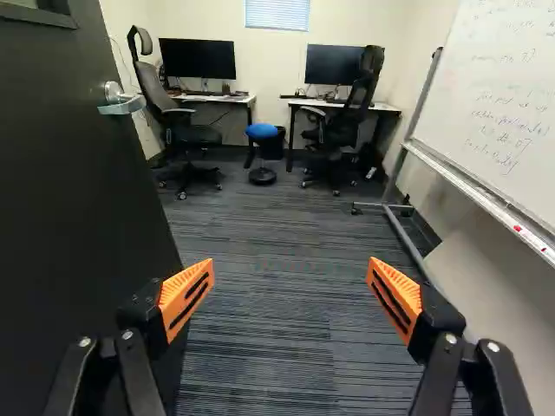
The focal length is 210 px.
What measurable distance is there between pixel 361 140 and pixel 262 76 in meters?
1.544

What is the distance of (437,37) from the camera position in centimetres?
170.8

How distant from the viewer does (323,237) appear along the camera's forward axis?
1647 mm

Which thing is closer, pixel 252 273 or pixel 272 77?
pixel 252 273

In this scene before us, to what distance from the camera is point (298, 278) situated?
4.306 ft

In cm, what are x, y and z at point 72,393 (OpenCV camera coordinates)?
(-8.3, 6.9, 7.6)

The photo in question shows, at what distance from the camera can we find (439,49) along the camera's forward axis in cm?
125.1

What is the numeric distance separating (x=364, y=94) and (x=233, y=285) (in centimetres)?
183.3

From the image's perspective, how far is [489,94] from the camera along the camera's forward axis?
36.01 inches

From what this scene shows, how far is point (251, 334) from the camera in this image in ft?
3.363

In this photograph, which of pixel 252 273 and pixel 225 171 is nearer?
pixel 252 273

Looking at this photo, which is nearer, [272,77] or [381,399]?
[381,399]

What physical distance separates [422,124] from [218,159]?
2348mm

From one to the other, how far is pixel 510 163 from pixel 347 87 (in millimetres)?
2204

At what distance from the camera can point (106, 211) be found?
1.575ft

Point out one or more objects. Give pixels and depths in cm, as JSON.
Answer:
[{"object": "door", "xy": [70, 190], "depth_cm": 38.1}, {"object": "stool", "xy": [262, 131], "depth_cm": 197.3}, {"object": "carpet", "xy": [286, 226], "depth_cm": 173.2}, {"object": "whiteboard", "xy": [499, 112], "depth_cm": 86.8}]

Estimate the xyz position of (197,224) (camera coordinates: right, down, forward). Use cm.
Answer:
(-72.2, 5.8, 169.9)

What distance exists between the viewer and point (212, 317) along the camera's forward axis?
1081 millimetres
